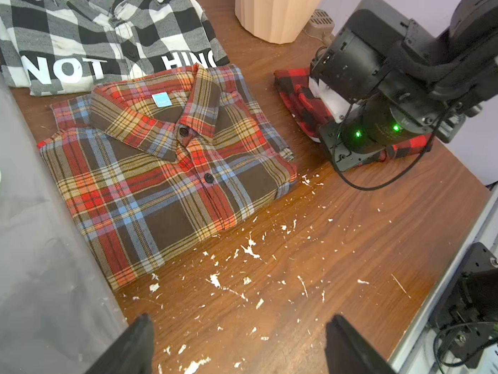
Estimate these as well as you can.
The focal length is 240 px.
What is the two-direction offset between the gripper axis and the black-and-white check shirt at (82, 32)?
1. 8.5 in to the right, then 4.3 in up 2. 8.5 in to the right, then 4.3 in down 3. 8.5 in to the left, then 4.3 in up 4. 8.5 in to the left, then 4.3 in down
3
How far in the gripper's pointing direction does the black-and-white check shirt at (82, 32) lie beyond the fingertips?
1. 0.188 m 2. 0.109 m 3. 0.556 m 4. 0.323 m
4
